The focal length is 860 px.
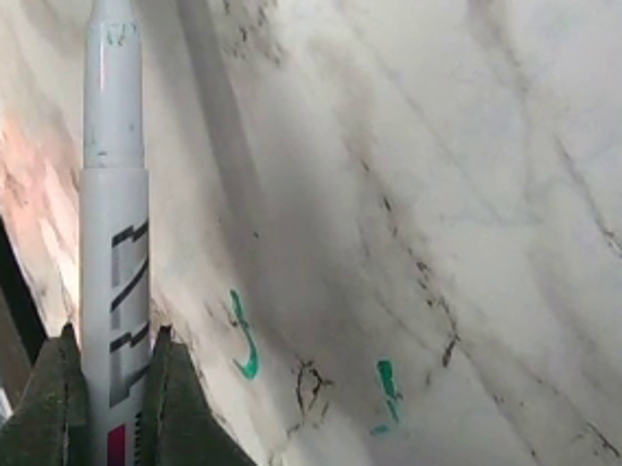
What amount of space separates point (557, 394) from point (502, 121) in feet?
0.110

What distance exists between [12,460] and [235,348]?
0.078 metres

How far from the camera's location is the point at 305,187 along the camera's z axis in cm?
12.9

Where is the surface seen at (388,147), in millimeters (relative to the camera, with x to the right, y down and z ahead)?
(10, -11, 113)

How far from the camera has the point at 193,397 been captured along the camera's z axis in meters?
0.111

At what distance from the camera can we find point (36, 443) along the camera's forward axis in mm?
91

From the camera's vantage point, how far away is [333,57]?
0.378ft

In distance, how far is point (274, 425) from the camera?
0.161 metres

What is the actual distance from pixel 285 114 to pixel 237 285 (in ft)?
0.128

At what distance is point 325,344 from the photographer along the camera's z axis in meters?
0.139

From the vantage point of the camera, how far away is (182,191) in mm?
157

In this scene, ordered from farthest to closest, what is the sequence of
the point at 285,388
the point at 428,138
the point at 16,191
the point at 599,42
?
the point at 16,191 → the point at 285,388 → the point at 428,138 → the point at 599,42

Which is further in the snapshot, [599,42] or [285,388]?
[285,388]

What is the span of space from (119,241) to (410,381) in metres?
0.046

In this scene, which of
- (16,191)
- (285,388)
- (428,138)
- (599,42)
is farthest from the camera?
(16,191)

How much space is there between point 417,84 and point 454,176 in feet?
0.039

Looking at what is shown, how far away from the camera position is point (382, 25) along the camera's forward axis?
10.7 cm

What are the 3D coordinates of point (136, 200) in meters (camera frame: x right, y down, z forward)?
(-0.025, -0.005, 0.123)

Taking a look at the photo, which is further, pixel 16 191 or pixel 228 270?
pixel 16 191

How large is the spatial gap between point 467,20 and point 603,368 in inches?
1.62

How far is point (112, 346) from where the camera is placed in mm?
119

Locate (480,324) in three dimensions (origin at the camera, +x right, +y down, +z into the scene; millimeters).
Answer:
(21, 12, 113)

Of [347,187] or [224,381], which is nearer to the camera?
[347,187]
